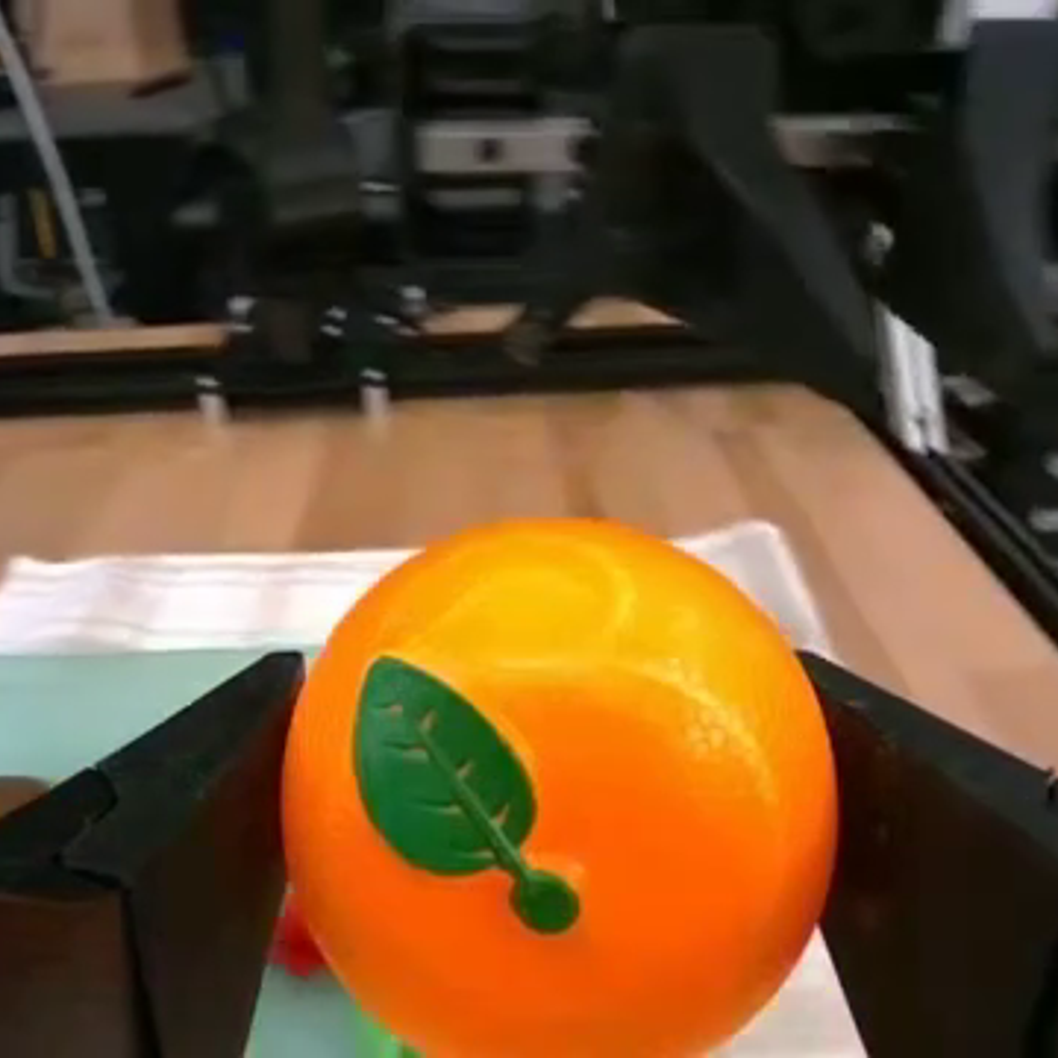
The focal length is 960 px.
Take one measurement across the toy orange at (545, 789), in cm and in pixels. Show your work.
Actual size ≈ 4.8 cm
Edges: (283, 789), (833, 789)
Size in pixels = 833 − 283 = 550 px
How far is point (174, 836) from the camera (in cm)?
6.8
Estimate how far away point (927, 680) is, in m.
0.371
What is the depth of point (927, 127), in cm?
20.8
